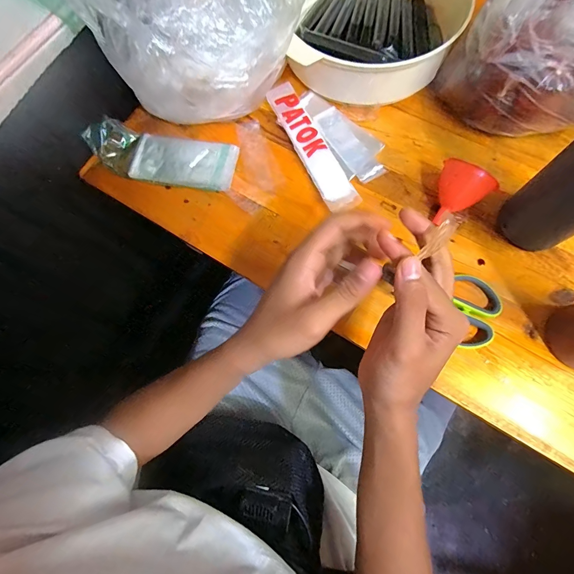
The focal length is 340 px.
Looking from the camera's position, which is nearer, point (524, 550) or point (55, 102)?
point (55, 102)

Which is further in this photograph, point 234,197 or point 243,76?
point 234,197

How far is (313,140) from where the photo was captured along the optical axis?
42.2cm

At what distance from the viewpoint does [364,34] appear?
1.522 feet

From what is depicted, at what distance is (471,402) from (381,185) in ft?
0.87

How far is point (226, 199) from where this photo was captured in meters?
0.42

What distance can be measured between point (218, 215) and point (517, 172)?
14.46 inches

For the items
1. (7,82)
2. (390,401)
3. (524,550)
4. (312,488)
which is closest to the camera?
(390,401)

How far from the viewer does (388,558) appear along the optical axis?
0.942 ft

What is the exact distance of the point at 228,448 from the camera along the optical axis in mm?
412

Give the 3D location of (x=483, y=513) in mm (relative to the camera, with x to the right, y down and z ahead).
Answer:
(549, 632, 934)

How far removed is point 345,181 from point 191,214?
7.61 inches

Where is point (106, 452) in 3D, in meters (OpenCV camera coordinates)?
(-0.177, 0.162, 0.329)

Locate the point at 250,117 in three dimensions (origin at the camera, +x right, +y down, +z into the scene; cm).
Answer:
(-4.8, -22.7, 44.8)

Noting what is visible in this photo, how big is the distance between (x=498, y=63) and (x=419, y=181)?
0.454ft

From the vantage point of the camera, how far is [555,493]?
37.02 inches

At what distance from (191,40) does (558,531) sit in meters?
1.38

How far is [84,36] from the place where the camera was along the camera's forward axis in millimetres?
349

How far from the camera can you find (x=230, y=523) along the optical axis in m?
0.33

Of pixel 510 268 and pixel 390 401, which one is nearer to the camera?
pixel 390 401

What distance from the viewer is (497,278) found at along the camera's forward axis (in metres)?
0.37

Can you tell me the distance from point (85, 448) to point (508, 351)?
0.43m

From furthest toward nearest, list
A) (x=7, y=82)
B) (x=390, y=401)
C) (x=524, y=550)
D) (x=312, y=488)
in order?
(x=524, y=550)
(x=312, y=488)
(x=7, y=82)
(x=390, y=401)
